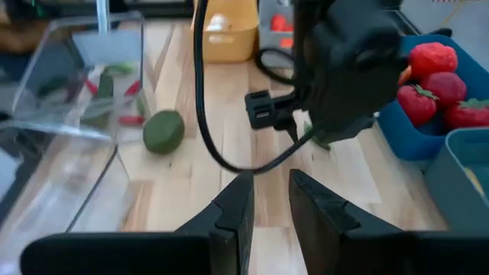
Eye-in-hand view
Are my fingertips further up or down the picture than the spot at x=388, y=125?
down
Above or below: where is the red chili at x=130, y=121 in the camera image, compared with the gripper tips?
above
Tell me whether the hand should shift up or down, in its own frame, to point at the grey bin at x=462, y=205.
down
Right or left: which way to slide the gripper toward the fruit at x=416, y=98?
right
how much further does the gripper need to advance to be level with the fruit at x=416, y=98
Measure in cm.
27.8 cm
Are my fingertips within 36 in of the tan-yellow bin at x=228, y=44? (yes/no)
yes
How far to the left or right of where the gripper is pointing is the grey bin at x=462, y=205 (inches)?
right 9.2 in
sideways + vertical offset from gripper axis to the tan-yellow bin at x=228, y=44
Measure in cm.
left 5.3 cm; up 6.1 cm
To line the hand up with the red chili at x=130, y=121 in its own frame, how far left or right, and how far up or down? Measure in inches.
left 8.3 in; down 2.4 in
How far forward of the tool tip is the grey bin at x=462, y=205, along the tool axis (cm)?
14.3 cm
